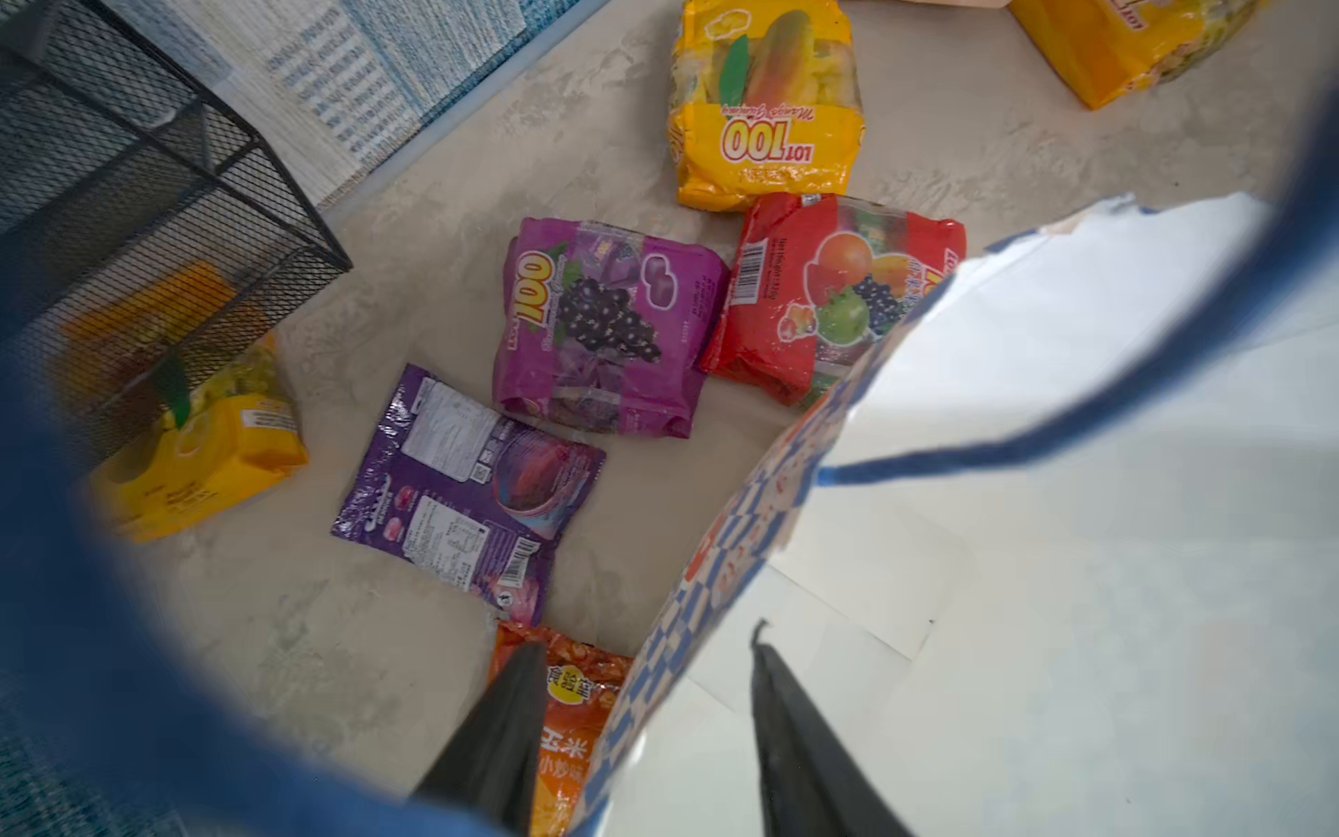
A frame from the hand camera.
Suppose a detector swapped the horizontal pixel positions of the plump purple packet at (467, 495) and the yellow packet at (764, 102), with x growing rightward. Would the x-value it gives the plump purple packet at (467, 495) be too small or too large?
Answer:
too large
If the plump purple packet at (467, 495) got shoved toward the yellow packet at (764, 102), would it move to the right from the camera's view?
Answer:
yes
